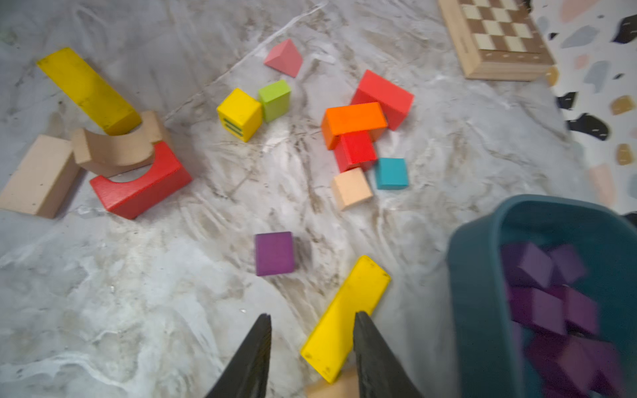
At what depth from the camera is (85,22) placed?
9.17 inches

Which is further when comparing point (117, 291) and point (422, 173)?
point (422, 173)

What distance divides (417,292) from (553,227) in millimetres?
154

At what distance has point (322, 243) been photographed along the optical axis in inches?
8.17

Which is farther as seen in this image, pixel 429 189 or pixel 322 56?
pixel 322 56

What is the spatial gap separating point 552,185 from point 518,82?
15.3 cm

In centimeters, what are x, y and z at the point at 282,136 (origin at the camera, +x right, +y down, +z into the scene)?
(-3.2, -6.0, 23.4)

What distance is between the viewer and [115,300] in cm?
16.8

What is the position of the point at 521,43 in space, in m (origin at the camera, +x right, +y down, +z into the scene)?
(0.284, -0.196, 0.304)

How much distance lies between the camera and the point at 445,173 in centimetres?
25.6

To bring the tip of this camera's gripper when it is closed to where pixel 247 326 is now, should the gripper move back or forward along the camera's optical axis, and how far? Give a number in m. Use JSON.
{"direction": "forward", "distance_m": 0.083}

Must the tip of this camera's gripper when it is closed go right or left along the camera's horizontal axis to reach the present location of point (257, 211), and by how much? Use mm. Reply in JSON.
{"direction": "left", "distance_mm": 53}

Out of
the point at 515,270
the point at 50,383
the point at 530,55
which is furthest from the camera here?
the point at 530,55

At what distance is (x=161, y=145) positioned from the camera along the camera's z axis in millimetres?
180

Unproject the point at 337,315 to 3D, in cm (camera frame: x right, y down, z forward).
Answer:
(1.9, 8.8, 17.8)

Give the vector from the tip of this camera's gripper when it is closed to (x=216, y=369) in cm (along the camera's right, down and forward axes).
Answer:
(-7.3, 6.9, 7.1)

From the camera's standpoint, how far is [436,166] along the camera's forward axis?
0.843 ft

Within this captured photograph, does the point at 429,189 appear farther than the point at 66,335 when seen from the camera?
Yes

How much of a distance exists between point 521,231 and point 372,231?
16.5 cm

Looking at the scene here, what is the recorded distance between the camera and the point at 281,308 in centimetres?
18.6

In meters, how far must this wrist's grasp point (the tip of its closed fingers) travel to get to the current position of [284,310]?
0.10

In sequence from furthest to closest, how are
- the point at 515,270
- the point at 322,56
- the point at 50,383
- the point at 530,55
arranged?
the point at 530,55, the point at 322,56, the point at 515,270, the point at 50,383

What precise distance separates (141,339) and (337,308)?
147 mm

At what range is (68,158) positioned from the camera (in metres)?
0.18

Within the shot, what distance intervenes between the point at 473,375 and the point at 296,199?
196 mm

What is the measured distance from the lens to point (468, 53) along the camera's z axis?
0.986 ft

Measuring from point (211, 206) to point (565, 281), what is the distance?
32.9 cm
